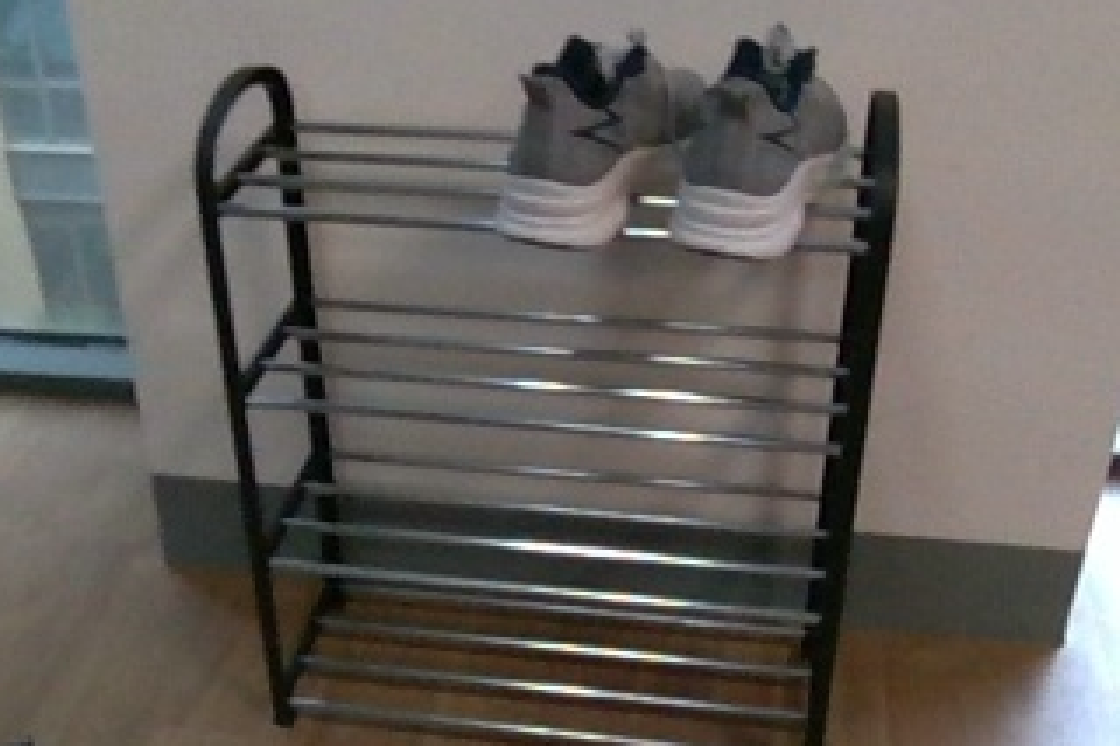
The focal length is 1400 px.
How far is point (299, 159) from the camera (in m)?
1.12
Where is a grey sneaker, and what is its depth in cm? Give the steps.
Position in the image: (764, 152)
Edges: (728, 254), (812, 50)
Apparent size = sqrt((812 - 728)^2 + (254 - 50)^2) = 221 px
True size ≈ 13.6 cm
Depth = focal length * true size / apparent size = 1400 * 13.6 / 221 = 86.2 cm
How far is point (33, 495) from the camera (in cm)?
155.6
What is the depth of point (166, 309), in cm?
127.0
